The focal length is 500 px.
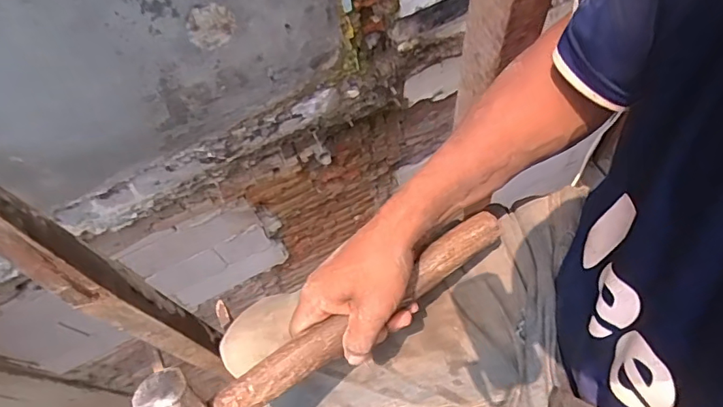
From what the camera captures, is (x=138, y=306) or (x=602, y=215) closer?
(x=602, y=215)

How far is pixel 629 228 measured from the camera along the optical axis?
291mm

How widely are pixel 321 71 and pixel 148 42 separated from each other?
17.29 inches

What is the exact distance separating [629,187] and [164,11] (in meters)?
1.001

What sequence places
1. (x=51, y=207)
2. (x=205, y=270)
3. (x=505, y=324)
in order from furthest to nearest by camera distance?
(x=205, y=270), (x=51, y=207), (x=505, y=324)

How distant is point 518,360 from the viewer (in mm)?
451

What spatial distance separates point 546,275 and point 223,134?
110.6 cm

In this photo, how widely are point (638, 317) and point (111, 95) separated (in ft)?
3.660

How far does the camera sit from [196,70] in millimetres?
1170

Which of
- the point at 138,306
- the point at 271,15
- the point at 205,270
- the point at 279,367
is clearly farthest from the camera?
the point at 205,270

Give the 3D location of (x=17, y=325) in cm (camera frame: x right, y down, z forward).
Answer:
(-115.4, 41.3, 167.8)

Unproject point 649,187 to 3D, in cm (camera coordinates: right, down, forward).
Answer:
(15.4, -0.8, 26.2)

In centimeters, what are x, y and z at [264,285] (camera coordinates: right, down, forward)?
(-45.8, 39.5, 234.4)

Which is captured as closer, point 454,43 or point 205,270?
point 454,43

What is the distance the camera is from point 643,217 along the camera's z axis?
274 mm

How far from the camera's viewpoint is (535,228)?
0.474 meters

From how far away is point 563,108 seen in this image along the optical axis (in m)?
0.402

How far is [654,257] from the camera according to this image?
0.273 m

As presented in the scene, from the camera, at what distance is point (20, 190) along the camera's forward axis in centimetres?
119.3

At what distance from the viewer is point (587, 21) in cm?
34.7

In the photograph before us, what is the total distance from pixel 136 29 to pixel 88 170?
0.399 meters

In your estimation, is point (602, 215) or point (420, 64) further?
point (420, 64)

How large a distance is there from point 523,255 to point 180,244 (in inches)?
58.92
